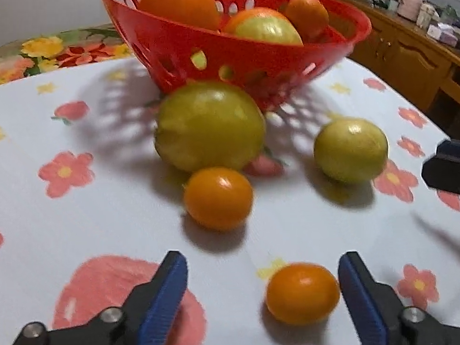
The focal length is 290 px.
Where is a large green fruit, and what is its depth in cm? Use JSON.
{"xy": [210, 127], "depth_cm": 15.3}
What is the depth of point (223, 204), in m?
0.15
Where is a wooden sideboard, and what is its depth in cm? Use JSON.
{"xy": [433, 54], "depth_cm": 111.3}
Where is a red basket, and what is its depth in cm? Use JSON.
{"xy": [248, 54], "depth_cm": 16.0}
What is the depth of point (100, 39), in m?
0.95
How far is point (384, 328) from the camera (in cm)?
6.9
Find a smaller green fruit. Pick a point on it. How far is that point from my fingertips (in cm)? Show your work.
Where the fingertips would meet: pixel (264, 257), depth ≈ 13.1 cm
Smaller green fruit: pixel (350, 148), depth ≈ 18.5 cm
Ahead = object depth - fingertip depth = 18.5 - 13.1 = 5.4 cm
Right of the fingertips ≈ 5.7 cm
Down from the fingertips ≈ -5.6 cm
Straight-line distance = √(ahead² + right² + down²) = √(5.4² + 5.7² + (-5.6)²) = 9.6 cm
